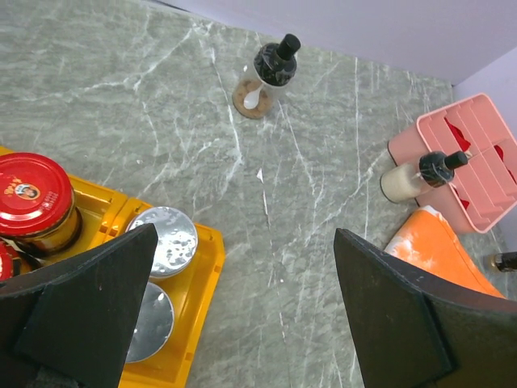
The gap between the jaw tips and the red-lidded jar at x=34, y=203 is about 0.187 m.
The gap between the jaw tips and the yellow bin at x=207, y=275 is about 0.216 m.
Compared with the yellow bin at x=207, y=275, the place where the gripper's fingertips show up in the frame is higher.
